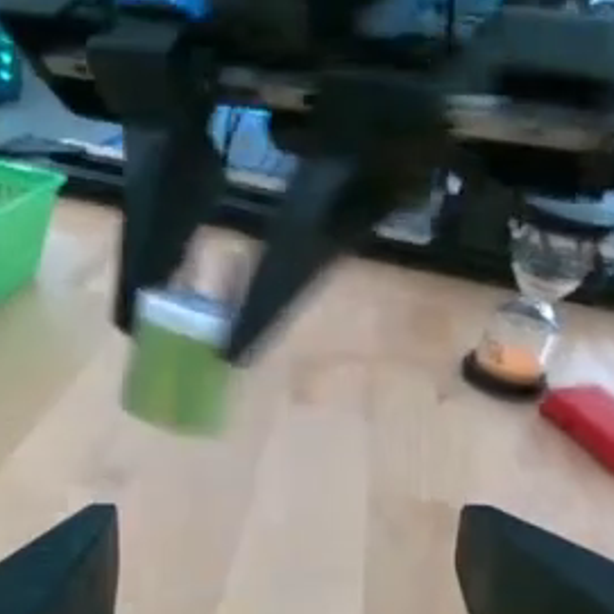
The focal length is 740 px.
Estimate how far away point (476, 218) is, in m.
0.522
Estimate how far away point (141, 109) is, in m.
0.213
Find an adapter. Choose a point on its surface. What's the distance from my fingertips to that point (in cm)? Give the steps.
Where the fingertips would meet: at (286, 530), depth ≈ 11.0 cm
Adapter: at (173, 361), depth ≈ 20.5 cm
Ahead = object depth − fingertip depth = 20.5 − 11.0 = 9.5 cm
Right of the fingertips ≈ -2.3 cm
Down from the fingertips ≈ -3.0 cm
Total distance = √(ahead² + right² + down²) = √(9.5² + (-2.3)² + (-3.0)²) = 10.2 cm
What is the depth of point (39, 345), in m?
0.364
